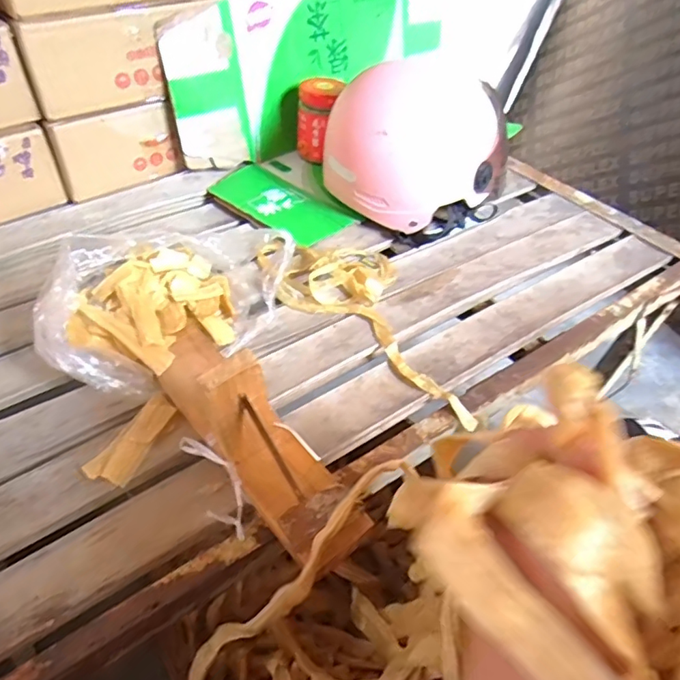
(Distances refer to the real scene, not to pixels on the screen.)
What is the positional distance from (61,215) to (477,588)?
0.712 meters

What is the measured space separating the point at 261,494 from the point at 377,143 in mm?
431

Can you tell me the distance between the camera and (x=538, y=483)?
20.3 centimetres

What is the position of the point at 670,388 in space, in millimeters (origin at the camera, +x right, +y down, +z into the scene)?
(688, 102, 1138)

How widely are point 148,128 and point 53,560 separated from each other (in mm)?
554

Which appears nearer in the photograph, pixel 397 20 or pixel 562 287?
pixel 562 287

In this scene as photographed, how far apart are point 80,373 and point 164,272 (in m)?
0.154

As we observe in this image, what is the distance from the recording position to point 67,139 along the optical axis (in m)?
0.676

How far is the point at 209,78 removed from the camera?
0.722 m

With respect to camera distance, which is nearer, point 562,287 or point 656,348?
point 562,287

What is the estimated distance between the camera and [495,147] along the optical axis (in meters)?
0.715

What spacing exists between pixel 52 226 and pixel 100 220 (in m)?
0.057

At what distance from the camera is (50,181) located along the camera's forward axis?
0.710 m

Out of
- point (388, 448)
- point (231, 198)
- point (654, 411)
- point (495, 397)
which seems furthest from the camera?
point (654, 411)

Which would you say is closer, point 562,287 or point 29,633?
point 29,633

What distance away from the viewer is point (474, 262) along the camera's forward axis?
2.215 ft

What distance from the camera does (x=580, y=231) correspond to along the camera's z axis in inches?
29.20

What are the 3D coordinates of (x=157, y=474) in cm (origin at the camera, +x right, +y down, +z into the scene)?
(-15.3, 11.2, 45.8)

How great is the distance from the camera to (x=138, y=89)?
2.279ft

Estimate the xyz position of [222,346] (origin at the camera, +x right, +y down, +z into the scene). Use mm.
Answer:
(-117, 6, 546)

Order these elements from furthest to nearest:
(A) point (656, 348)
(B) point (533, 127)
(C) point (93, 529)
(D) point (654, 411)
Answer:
1. (B) point (533, 127)
2. (A) point (656, 348)
3. (D) point (654, 411)
4. (C) point (93, 529)

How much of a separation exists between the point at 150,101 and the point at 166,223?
157mm

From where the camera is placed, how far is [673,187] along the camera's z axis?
1254 millimetres
